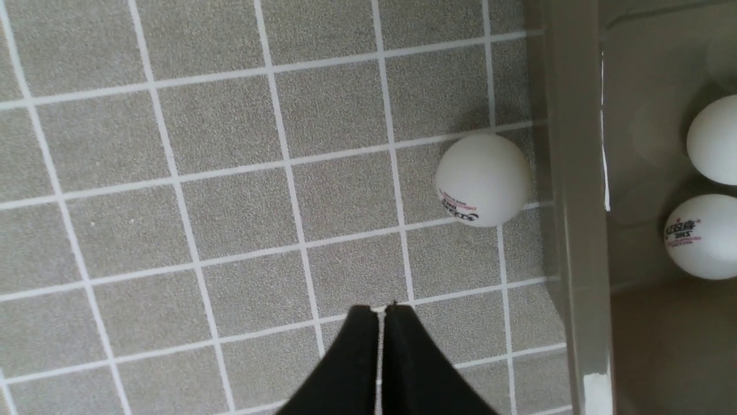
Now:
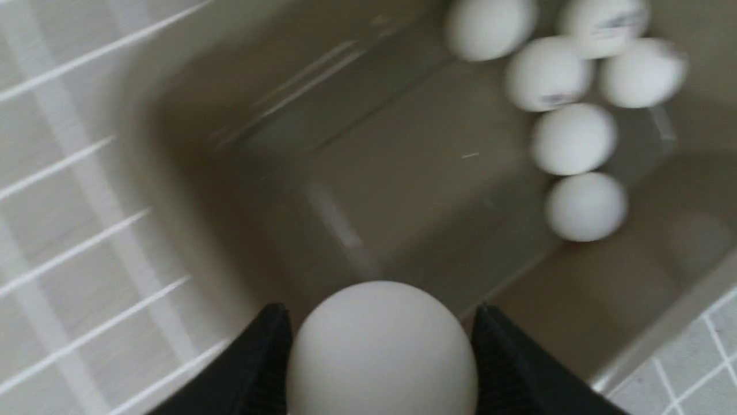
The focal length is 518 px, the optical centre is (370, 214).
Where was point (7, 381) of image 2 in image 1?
[342, 151]
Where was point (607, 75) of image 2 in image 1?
out of view
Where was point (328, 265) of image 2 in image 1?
[675, 169]
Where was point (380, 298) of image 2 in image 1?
moved
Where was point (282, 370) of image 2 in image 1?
on the gripper
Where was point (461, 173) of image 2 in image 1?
out of view
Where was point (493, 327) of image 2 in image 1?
on the gripper
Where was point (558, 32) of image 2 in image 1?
out of view
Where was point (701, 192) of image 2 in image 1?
out of view
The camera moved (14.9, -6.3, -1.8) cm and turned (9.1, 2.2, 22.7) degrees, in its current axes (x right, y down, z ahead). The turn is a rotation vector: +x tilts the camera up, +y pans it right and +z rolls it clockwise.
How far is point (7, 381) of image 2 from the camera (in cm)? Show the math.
In image 1: (342, 151)
Lens distortion: small
Without the rotation = (342, 151) rotated by (-9.1, -2.2, -22.7) degrees = (317, 251)
Parallax in x = 317 − 7 = 310 px
Pixels from centre = 317 − 370 = -53 px
Depth = (focal length × move right − pixels from centre × move ahead) ÷ parallax = (518 × 14.9 − (-53) × (-1.8)) ÷ 310 = (7718.2 − 95.4) ÷ 310 = 7622.8 ÷ 310 = 24.6 cm
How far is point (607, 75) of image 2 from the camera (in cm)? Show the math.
In image 1: out of view, so can't triangulate
Depth by eye ≈ 29.5 cm
